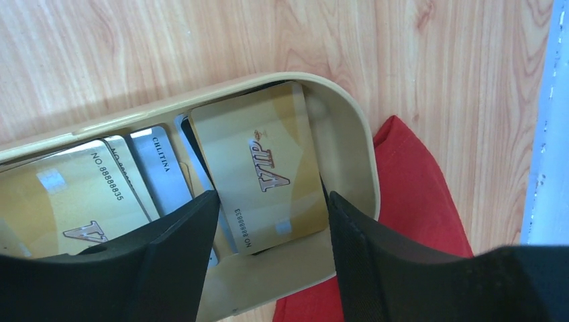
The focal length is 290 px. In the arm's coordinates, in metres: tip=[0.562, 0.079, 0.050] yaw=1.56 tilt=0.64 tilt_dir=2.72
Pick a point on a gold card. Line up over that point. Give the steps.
Gold card: pixel (251, 127)
Going straight down, the gripper lands at: (270, 197)
Offset right in the picture ≈ -0.009 m
Offset up in the picture ≈ 0.037 m
Picture right, in the arm's axes = (cos(yaw), sin(yaw)) = (cos(1.56), sin(1.56)) = (0.011, 1.000)
Picture up, in the arm's axes = (-sin(yaw), cos(yaw)) = (-1.000, 0.011)
Move = offset right × picture right + offset up × picture up = -0.009 × (0.011, 1.000) + 0.037 × (-1.000, 0.011) = (-0.037, -0.009) m
Target = tip + move = (0.562, 0.079) + (-0.037, -0.009) = (0.525, 0.070) m
Length of the move = √((-0.037)² + (-0.009)²) = 0.038 m
Lined up to begin with (within 0.02 m)? 0.038 ≥ 0.02, so no
